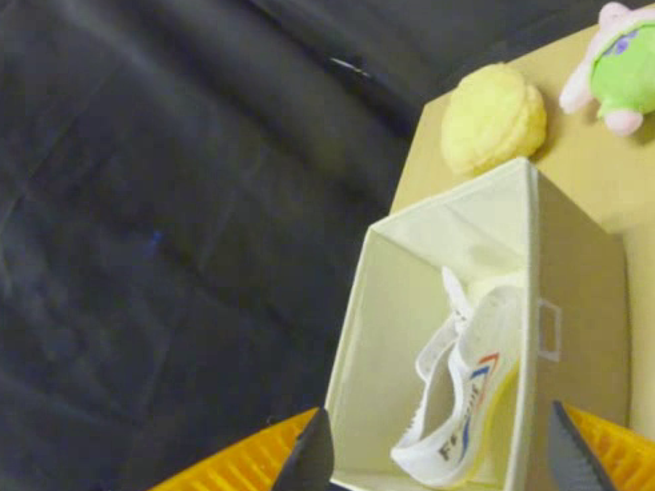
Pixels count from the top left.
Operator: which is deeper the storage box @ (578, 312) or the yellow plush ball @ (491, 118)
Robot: the yellow plush ball
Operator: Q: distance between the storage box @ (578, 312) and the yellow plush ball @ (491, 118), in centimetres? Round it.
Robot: about 33 cm
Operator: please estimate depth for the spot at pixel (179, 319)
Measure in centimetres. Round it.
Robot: about 78 cm
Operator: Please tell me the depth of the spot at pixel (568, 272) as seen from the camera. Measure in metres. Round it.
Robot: about 0.26 m
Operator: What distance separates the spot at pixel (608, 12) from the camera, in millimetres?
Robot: about 433 mm
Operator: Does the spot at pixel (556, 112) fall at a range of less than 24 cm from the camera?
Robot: nope
